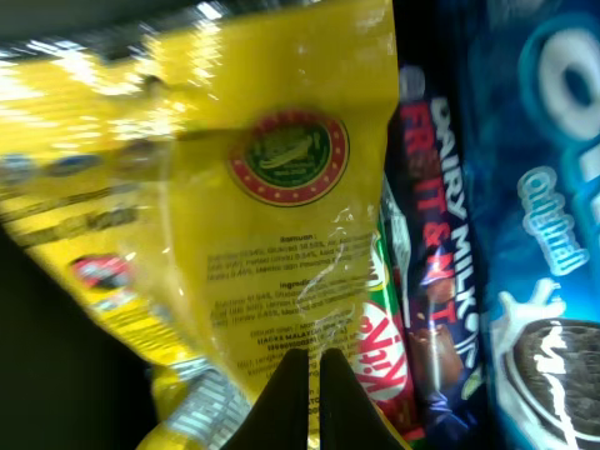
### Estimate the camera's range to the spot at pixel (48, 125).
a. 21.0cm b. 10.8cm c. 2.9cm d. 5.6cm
b.

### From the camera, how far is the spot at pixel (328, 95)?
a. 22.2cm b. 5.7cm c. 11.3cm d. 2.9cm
c.

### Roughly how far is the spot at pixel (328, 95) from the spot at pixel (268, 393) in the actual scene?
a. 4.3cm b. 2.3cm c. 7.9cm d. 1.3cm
c.

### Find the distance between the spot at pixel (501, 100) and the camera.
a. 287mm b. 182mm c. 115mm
c.

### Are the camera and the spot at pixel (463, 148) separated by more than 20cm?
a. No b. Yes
a.

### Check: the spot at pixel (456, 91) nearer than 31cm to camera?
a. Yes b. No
a.

